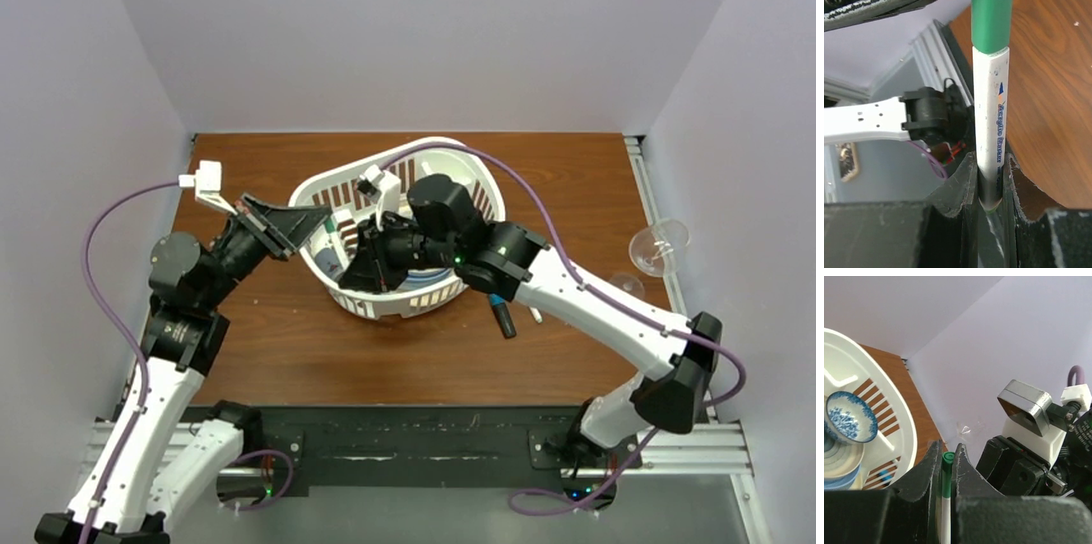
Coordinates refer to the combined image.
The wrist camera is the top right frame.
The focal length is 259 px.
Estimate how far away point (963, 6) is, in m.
0.636
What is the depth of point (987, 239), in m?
0.465
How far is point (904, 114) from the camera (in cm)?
40.1
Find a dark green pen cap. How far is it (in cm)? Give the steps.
Location: (992, 11)
Opposite edges: (971, 7), (1012, 10)
Size in the image = √((1012 − 971)² + (10 − 7)²) = 41 px
Physical size ≈ 1.2 cm
Depth = focal length × physical size / size in the image = 259 × 1.2 / 41 = 7.6 cm
